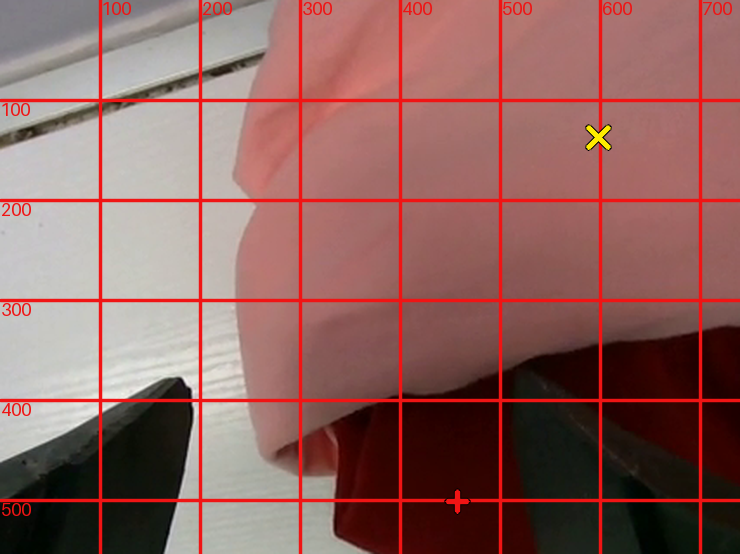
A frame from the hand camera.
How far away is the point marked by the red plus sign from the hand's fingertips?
2.5 inches away.

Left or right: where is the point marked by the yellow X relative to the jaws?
right

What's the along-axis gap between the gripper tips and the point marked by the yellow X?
That'd be 2.0 inches.

